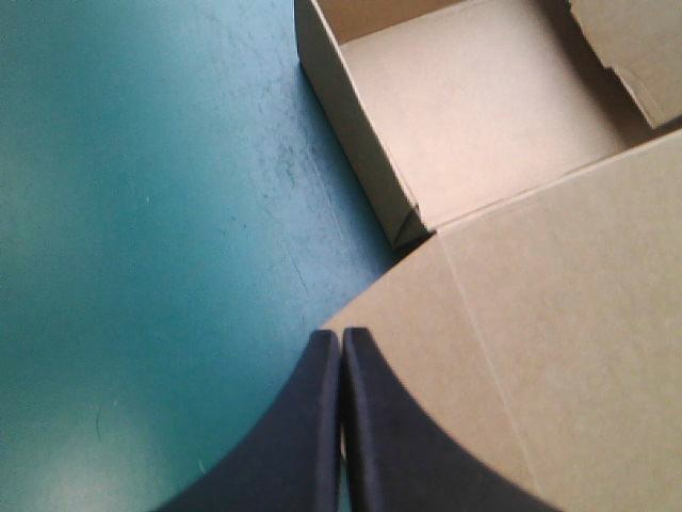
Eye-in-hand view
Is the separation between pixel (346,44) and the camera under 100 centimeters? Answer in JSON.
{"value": true}
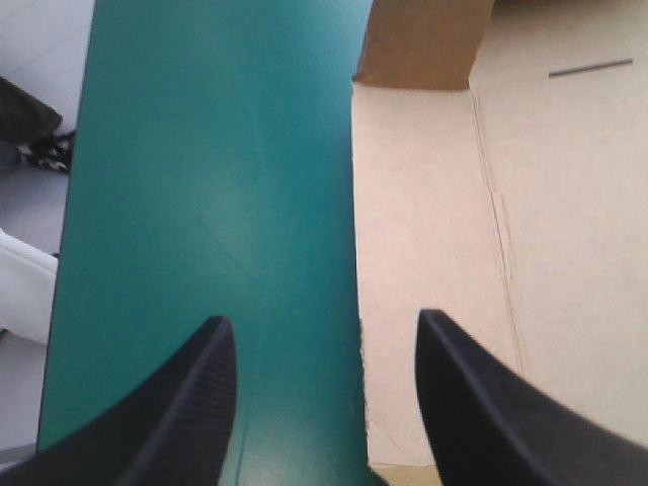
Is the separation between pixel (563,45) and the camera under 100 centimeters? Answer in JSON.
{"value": true}
